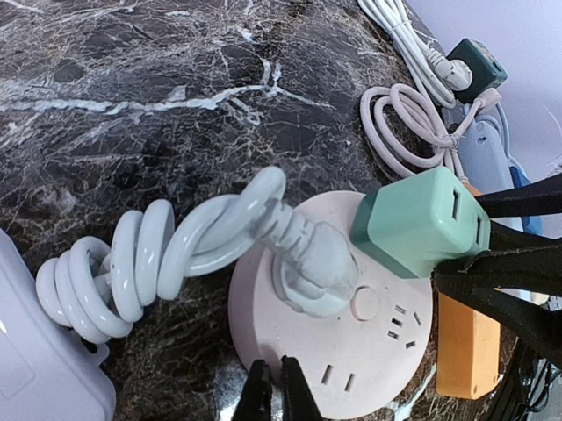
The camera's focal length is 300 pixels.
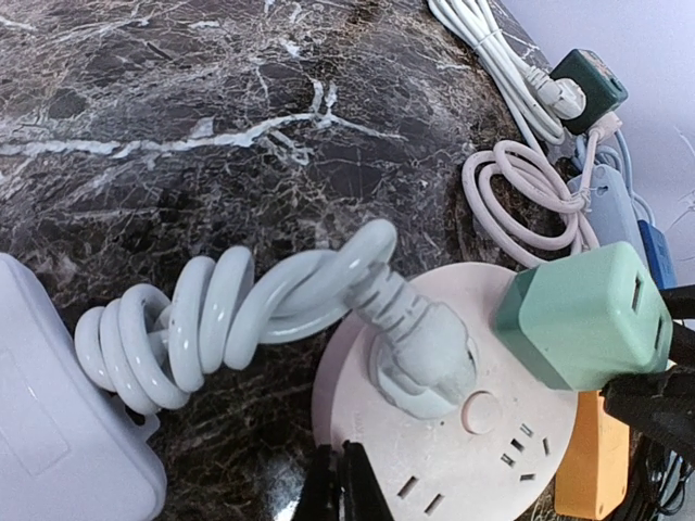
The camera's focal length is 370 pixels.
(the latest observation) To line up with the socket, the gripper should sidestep right.
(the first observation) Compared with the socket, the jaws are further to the left in the image.
